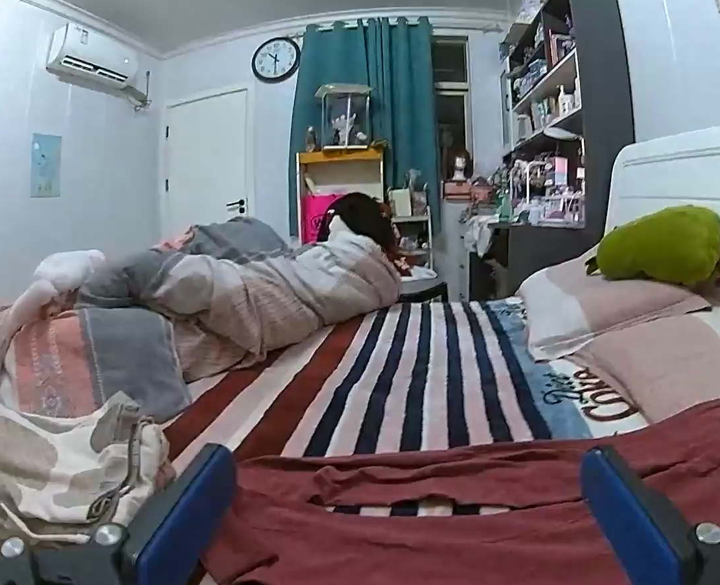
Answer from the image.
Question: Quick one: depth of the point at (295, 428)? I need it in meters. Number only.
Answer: 0.63

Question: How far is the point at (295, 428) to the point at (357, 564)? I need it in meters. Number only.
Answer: 0.32

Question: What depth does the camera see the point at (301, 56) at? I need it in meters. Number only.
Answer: 2.93

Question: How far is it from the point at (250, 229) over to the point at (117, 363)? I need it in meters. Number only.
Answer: 0.58

